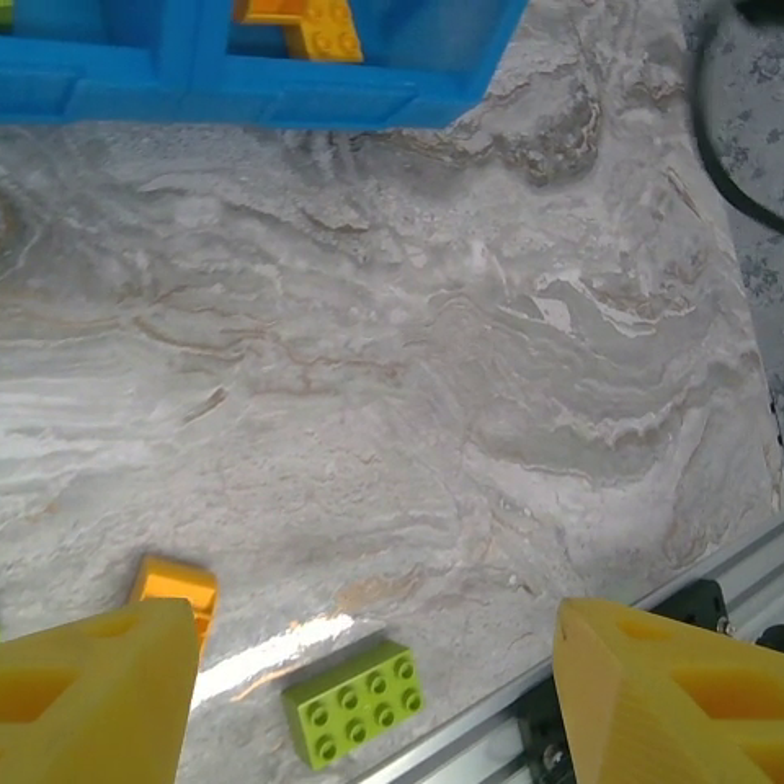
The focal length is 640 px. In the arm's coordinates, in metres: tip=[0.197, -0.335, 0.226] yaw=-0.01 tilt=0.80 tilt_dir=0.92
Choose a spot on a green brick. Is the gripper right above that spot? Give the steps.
Green brick: pixel (363, 698)
Spot straight below the gripper: (115, 544)
Offset right in the image ≈ 0.111 m
Offset up in the image ≈ -0.073 m
Image right, in the arm's axes = (cos(yaw), sin(yaw)) = (cos(-0.01), sin(-0.01)) = (1.000, -0.010)
Image up, in the arm's axes = (-sin(yaw), cos(yaw)) = (0.010, 1.000)
Move = offset right · image right + offset up · image up = 0.111 · (1.000, -0.010) + (-0.073) · (0.010, 1.000) = (0.110, -0.074) m
New position = tip + move = (0.197, -0.335) + (0.110, -0.074) = (0.307, -0.409) m
Distance to move = √(0.110² + (-0.074)²) = 0.133 m
Lined up (within 0.02 m)? 0.133 ≥ 0.02, so no
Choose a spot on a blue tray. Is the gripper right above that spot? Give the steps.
Blue tray: pixel (164, 61)
Spot straight below the gripper: (115, 544)
Offset right in the image ≈ -0.007 m, after correcting for the viewing angle (in raw pixels, the point is right of the landing spot)
Offset up in the image ≈ 0.180 m
Image right, in the arm's axes = (cos(yaw), sin(yaw)) = (cos(-0.01), sin(-0.01)) = (1.000, -0.010)
Image up, in the arm's axes = (-sin(yaw), cos(yaw)) = (0.010, 1.000)
Move = offset right · image right + offset up · image up = -0.007 · (1.000, -0.010) + 0.180 · (0.010, 1.000) = (-0.005, 0.180) m
New position = tip + move = (0.197, -0.335) + (-0.005, 0.180) = (0.192, -0.155) m
Distance to move = √((-0.005)² + 0.180²) = 0.180 m
Lined up (within 0.02 m)? 0.180 ≥ 0.02, so no
